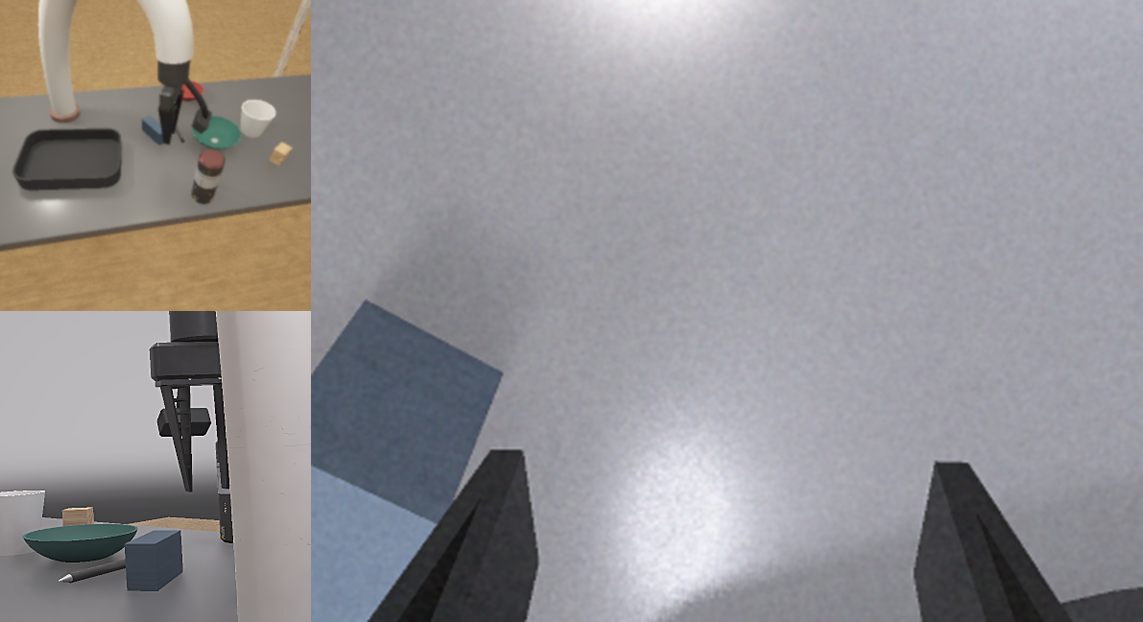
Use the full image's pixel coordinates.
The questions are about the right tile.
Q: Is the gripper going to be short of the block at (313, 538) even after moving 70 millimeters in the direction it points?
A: no
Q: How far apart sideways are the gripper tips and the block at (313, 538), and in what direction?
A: left by 0.066 meters
